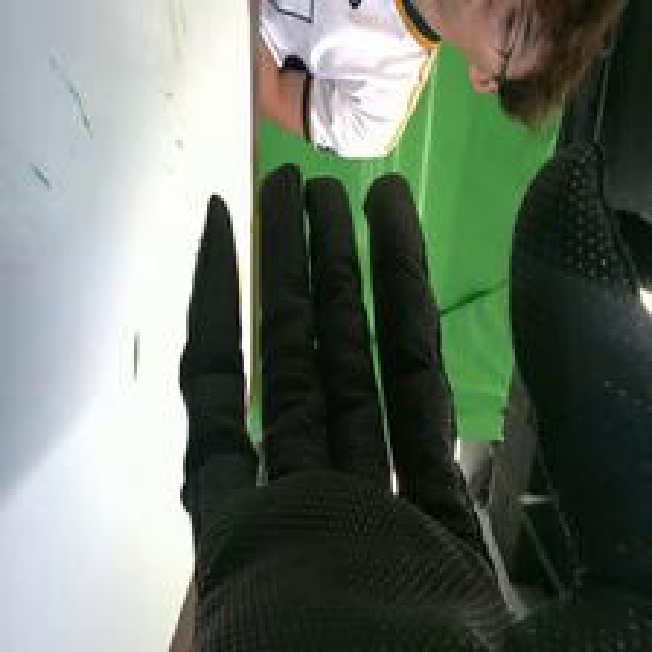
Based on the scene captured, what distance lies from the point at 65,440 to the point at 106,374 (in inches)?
1.16

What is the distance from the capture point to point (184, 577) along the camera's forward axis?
27.1cm

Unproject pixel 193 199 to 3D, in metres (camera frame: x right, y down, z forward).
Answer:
(-0.109, -0.056, 0.264)

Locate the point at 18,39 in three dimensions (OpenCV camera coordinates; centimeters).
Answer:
(-11.1, -5.7, 11.7)

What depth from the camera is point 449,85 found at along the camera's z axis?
1.344 meters

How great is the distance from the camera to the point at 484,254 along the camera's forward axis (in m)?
1.493

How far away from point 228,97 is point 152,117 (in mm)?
148

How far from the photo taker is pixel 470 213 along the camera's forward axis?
1452 millimetres

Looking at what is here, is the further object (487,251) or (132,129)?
(487,251)

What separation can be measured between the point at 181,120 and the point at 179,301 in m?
0.075

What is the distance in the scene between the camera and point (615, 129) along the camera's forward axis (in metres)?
2.532

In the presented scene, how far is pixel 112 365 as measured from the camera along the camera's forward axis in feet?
0.574

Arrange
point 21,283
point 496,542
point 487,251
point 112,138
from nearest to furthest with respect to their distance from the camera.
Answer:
point 21,283 < point 112,138 < point 487,251 < point 496,542

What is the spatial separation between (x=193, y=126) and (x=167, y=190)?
5.1 centimetres

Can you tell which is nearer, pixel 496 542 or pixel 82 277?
pixel 82 277

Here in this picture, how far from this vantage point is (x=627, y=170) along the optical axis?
2416 mm

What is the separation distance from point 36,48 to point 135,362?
0.334 ft

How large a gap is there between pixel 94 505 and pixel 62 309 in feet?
0.199

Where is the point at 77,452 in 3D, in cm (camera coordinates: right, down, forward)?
(-11.8, 3.4, 15.2)

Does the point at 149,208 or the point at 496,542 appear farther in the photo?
the point at 496,542

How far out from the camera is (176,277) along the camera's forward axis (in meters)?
0.240

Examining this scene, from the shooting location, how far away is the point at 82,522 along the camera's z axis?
158 mm

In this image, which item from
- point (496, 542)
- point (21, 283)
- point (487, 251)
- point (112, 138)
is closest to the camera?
point (21, 283)
